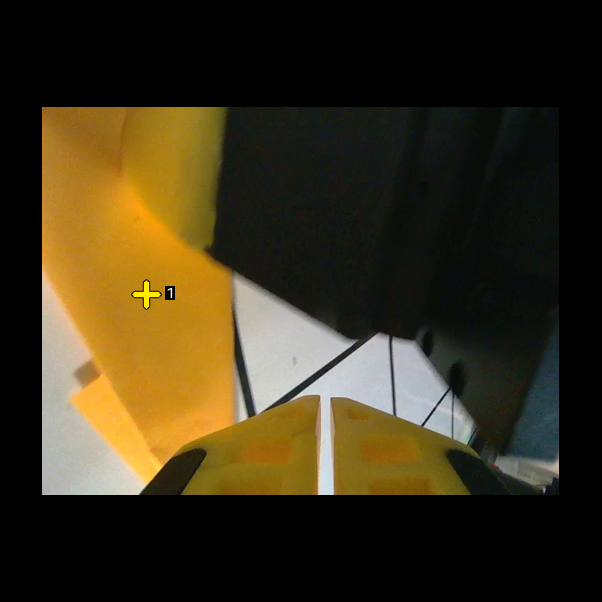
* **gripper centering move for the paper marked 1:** left 4.8 cm and up 3.0 cm
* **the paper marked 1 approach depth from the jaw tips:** 1.2 cm
